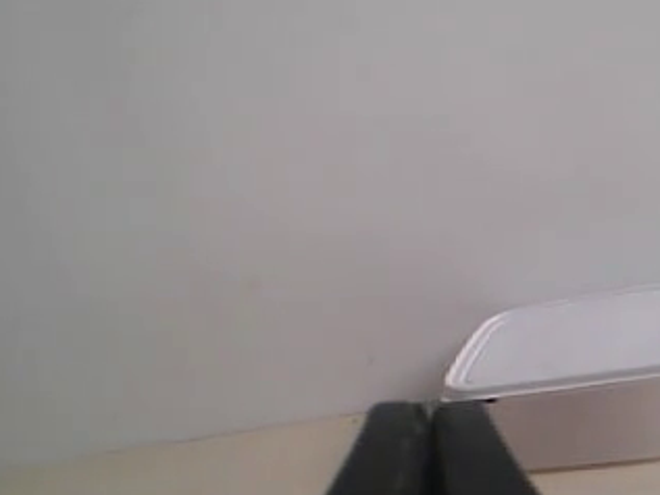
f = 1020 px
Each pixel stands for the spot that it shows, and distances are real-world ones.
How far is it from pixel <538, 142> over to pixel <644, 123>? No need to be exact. 8 cm
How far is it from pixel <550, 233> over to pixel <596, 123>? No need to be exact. 9 cm
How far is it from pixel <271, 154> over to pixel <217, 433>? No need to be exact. 27 cm
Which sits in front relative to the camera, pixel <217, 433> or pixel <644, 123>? pixel <644, 123>
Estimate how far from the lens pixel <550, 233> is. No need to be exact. 76 cm
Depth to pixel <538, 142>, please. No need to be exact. 74 cm
